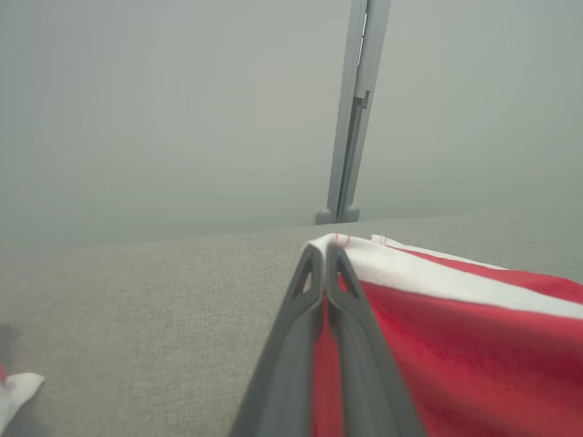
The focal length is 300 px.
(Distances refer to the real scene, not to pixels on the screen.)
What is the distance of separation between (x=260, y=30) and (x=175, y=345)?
1.539 ft

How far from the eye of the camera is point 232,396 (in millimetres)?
196

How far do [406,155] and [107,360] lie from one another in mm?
640

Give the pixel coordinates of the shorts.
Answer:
(518, 364)

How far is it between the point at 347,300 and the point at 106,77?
53.8 cm

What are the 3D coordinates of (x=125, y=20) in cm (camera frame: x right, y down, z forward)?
(-23.6, -28.2, 43.5)

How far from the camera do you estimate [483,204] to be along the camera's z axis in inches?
30.77

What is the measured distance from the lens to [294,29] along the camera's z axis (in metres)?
0.489

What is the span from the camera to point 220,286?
0.288m

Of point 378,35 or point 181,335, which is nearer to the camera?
point 181,335

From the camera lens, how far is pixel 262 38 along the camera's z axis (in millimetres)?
486

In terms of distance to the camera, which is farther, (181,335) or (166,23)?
(166,23)

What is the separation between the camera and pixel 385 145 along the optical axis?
642 millimetres

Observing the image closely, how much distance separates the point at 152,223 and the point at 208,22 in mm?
369

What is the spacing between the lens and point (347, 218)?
28.18 inches

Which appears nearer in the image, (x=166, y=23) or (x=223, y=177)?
(x=166, y=23)

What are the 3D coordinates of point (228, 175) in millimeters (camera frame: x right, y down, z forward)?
(-121, -84, 593)

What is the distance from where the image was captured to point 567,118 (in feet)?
2.226
